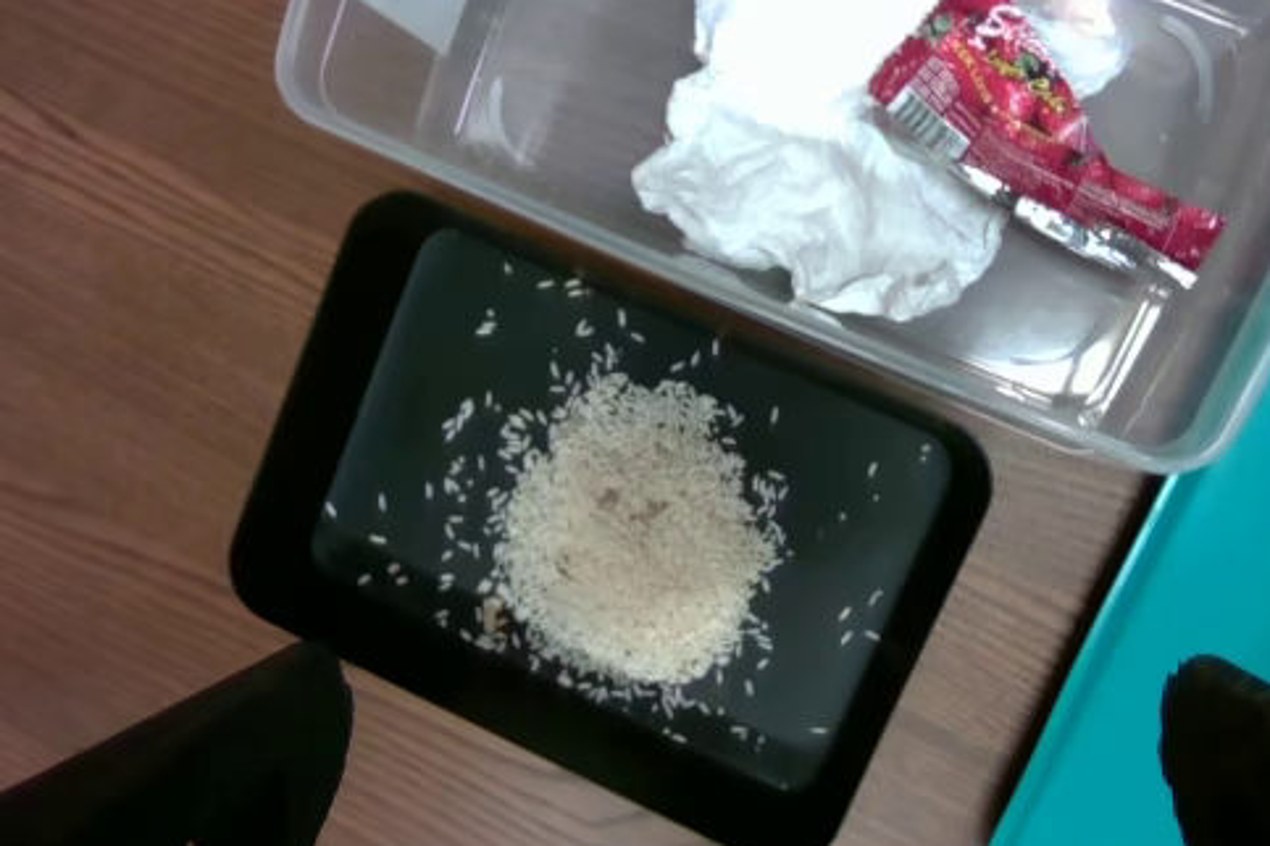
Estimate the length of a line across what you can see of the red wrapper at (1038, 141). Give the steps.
True size ≈ 13.0 cm
Opposite edges: (923, 26), (1177, 281)
Size in the image = √((1177 − 923)² + (281 − 26)²) = 360 px
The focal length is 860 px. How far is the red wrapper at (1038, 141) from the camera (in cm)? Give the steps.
Depth = focal length × true size / size in the image = 860 × 13.0 / 360 = 31.1 cm
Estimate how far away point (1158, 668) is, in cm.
34.6
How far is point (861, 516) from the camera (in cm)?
35.7
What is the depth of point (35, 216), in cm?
40.2
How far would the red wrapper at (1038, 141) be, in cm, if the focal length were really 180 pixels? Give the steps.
Depth = focal length × true size / size in the image = 180 × 13.0 / 360 = 6.5 cm
